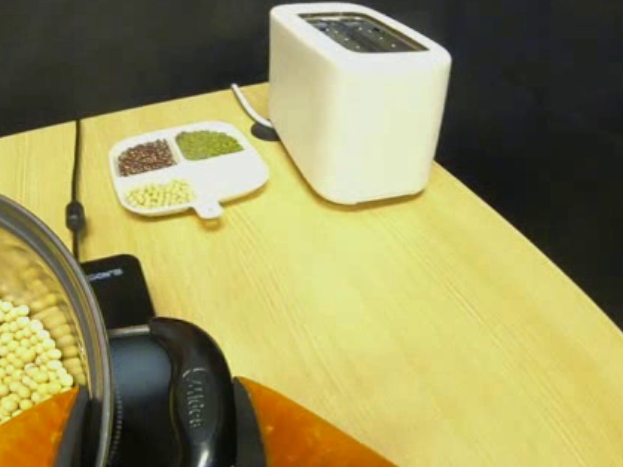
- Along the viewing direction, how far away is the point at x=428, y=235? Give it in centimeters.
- approximately 43.1cm
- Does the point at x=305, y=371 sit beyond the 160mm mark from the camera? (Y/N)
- Y
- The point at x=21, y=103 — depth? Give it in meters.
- approximately 0.557m
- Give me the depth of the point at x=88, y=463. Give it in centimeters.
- approximately 10.8cm
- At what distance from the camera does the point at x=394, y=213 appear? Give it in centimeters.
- approximately 45.2cm
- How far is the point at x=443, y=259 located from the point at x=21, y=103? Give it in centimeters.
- approximately 59.0cm
